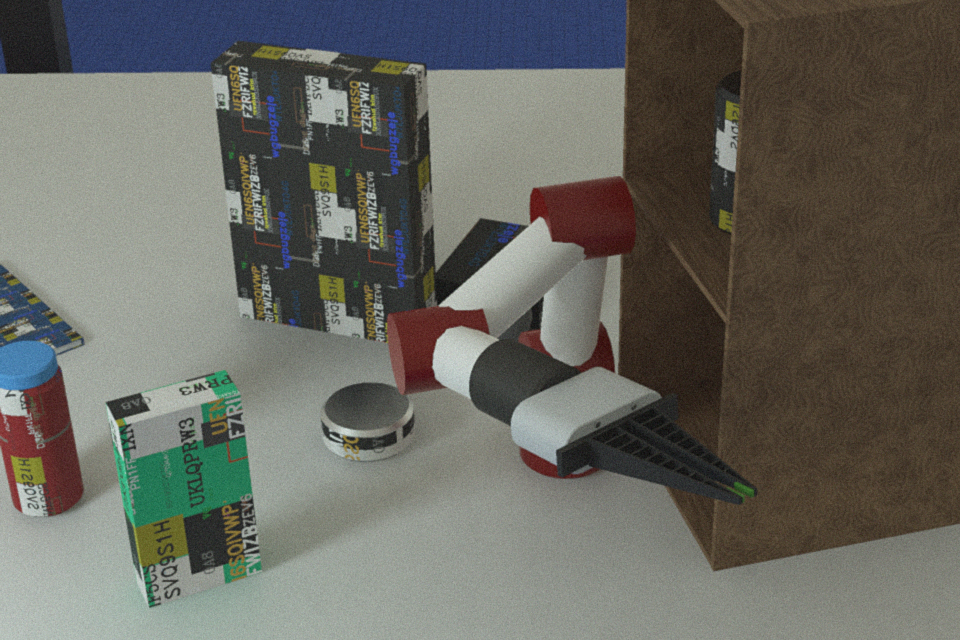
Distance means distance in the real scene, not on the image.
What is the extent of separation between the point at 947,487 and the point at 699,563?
21.6 cm

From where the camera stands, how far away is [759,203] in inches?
47.08

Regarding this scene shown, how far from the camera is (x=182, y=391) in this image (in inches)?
50.80

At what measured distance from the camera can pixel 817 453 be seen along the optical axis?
1.333 metres

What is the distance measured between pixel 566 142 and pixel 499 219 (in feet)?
0.696

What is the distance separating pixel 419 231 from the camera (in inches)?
63.73

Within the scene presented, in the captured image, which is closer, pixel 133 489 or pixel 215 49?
pixel 133 489

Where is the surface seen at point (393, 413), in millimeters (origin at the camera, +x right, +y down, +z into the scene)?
(-78, 84, 1512)

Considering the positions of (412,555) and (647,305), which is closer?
(412,555)

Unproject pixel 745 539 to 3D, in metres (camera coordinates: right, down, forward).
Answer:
(0.216, 0.179, 1.361)

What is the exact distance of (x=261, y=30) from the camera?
4.886 metres

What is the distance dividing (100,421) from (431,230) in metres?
0.368

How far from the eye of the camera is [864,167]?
1.203m

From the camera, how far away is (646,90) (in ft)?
4.602

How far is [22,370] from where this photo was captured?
1.379 meters

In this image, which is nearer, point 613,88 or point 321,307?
point 321,307

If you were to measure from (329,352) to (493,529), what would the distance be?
325 millimetres
